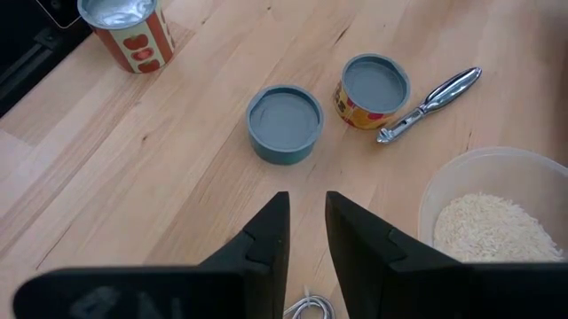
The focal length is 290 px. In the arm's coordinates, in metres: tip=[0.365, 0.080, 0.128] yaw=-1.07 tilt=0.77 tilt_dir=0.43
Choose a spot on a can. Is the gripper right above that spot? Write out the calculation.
Can: at (371, 94)
Where the gripper would land: (284, 248)
Error right in the picture: about 0.077 m
Error up in the picture: about 0.131 m
Picture right, in the arm's axes = (cos(yaw), sin(yaw)) = (cos(-1.07), sin(-1.07)) = (0.480, -0.877)
Picture up, in the arm's axes = (-sin(yaw), cos(yaw)) = (0.877, 0.480)
Move = error right * picture right + error up * picture up = 0.077 * (0.480, -0.877) + 0.131 * (0.877, 0.480) = (0.152, -0.005) m
Target = tip + move = (0.365, 0.080) + (0.152, -0.005) = (0.517, 0.075) m
Distance to move = sqrt(0.152^2 + (-0.005)^2) = 0.152 m
Lined up (within 0.02 m)? 0.152 >= 0.02, so no
